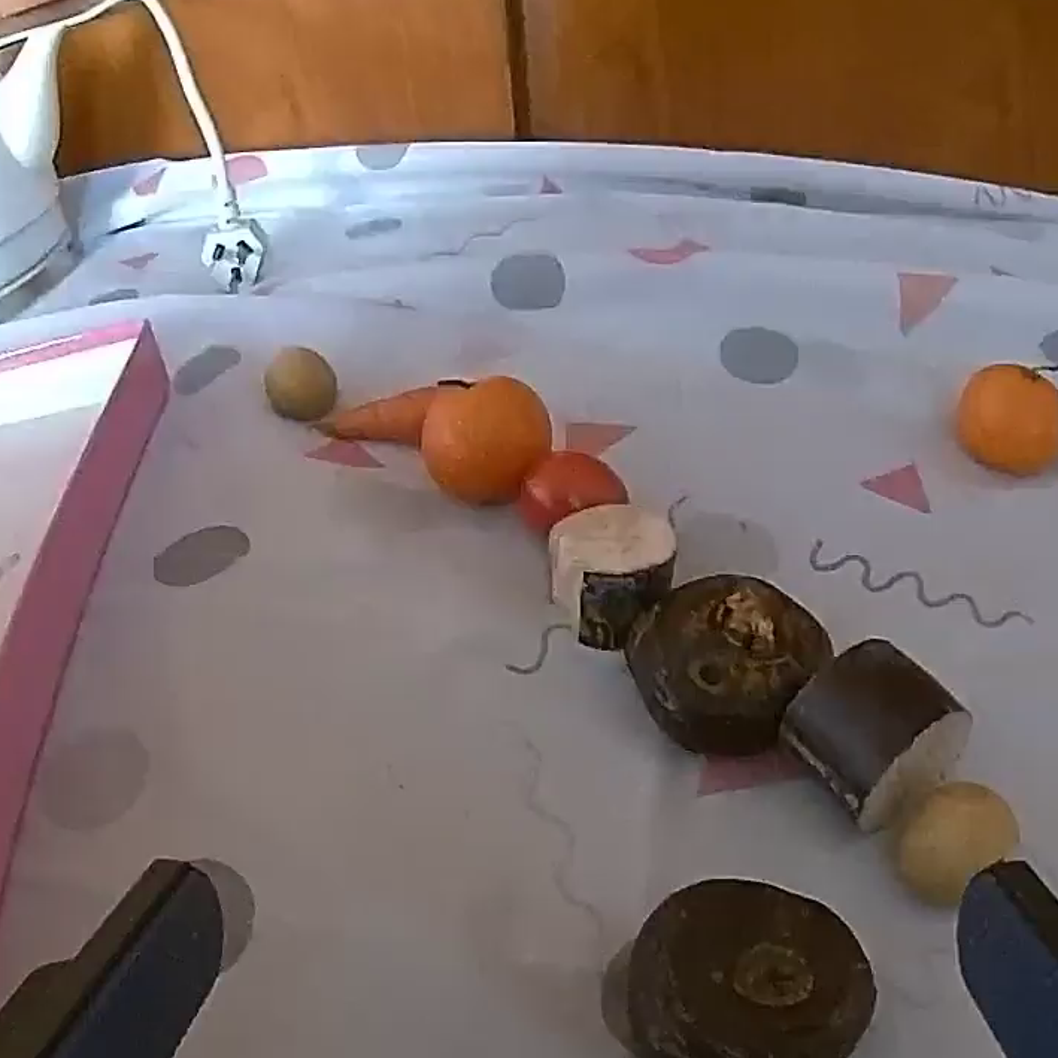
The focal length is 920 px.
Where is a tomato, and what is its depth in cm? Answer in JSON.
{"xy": [572, 488], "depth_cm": 25.1}
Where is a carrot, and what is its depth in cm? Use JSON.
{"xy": [393, 417], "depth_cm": 29.6}
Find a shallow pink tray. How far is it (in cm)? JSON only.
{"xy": [72, 511], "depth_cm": 23.5}
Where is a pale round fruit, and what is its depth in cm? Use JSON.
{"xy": [955, 842], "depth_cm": 16.9}
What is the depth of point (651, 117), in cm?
46.2
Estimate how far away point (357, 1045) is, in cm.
15.6
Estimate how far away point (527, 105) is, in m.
0.47
